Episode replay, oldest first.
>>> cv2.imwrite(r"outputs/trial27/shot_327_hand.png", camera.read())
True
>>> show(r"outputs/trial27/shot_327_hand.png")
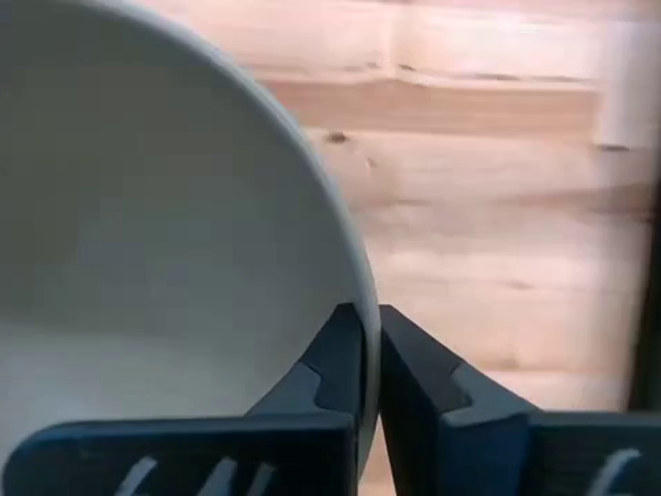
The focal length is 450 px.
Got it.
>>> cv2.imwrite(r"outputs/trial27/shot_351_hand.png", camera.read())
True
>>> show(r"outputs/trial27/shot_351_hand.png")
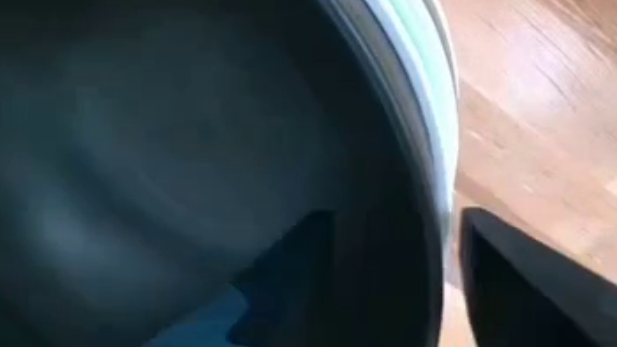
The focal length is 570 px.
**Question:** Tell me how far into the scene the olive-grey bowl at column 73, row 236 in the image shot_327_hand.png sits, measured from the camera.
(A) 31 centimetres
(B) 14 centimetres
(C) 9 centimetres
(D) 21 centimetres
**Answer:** (B)

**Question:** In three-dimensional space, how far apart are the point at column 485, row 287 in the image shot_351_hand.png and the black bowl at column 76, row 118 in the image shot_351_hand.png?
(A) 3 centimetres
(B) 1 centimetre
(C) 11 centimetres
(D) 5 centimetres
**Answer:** (C)

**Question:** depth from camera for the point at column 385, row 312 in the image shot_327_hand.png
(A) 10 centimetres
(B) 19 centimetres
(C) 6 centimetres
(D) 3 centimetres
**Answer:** (A)

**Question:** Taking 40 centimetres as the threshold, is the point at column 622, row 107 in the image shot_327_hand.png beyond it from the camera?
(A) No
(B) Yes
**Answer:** (A)

